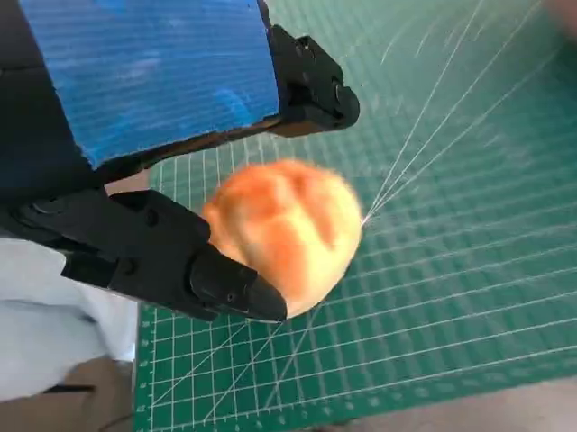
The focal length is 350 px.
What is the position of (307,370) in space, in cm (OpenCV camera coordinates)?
(0.9, 6.5, 15.1)

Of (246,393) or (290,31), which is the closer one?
(246,393)

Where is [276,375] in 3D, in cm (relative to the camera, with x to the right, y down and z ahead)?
(-0.5, 6.8, 15.3)

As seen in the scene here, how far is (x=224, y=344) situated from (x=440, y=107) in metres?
0.18

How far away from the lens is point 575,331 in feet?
0.45

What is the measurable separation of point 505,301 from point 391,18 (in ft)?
0.72

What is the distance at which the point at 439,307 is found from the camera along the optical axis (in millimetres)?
153

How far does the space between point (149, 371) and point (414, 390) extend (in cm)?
11.9

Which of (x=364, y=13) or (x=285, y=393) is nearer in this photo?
(x=285, y=393)

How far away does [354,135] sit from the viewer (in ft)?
0.70

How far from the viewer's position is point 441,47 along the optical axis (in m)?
0.24

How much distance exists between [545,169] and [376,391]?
0.14 m

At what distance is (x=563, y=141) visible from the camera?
181 millimetres

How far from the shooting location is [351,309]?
0.527 ft

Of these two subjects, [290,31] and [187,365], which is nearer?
[187,365]

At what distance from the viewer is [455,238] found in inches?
6.58

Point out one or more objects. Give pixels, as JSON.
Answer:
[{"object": "bun", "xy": [284, 232]}]

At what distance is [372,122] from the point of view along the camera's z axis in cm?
21.6
